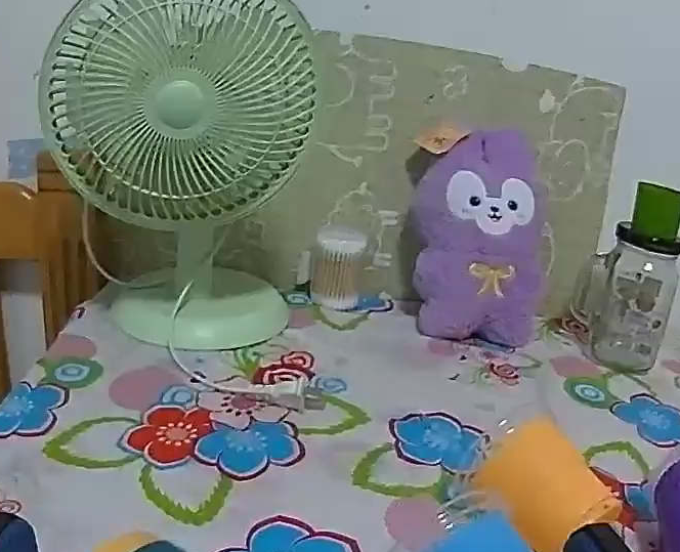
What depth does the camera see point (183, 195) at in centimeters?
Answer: 46.7 centimetres.
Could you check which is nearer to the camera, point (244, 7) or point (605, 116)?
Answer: Point (244, 7).
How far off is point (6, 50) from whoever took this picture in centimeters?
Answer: 59.9 centimetres.
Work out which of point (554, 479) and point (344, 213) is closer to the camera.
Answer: Point (554, 479).
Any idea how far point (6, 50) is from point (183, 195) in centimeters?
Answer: 34.1 centimetres.
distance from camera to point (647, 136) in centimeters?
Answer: 67.2 centimetres.
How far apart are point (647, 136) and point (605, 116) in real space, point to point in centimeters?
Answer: 6.2 centimetres.
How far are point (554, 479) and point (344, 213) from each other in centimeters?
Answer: 42.6 centimetres.
